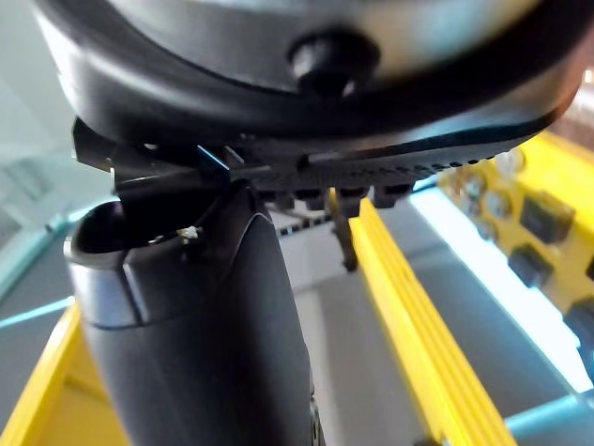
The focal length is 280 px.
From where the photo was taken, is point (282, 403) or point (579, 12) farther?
point (282, 403)

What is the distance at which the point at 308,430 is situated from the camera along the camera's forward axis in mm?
91

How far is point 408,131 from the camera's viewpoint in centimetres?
6.0

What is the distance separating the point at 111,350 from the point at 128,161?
1.63 inches

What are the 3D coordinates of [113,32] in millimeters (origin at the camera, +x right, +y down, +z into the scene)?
(-30, -31, 47)

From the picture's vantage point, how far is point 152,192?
0.219ft

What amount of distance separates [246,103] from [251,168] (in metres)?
0.028

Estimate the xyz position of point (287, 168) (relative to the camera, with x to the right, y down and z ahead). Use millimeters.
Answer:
(-3, -16, 82)

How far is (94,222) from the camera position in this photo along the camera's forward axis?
0.066 meters

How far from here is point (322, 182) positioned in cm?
9.4

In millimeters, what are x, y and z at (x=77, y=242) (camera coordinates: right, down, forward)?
(-47, 4, 62)

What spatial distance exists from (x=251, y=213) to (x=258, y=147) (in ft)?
0.057

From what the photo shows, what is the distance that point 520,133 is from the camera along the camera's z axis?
71 millimetres

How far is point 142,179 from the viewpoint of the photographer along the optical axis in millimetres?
67

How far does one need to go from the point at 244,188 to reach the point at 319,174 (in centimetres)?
2.4

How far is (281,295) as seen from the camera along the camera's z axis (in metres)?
0.086

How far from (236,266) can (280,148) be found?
28 mm

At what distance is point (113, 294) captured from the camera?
0.056m

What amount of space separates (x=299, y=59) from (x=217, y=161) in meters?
0.031

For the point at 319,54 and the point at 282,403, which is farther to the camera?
the point at 282,403
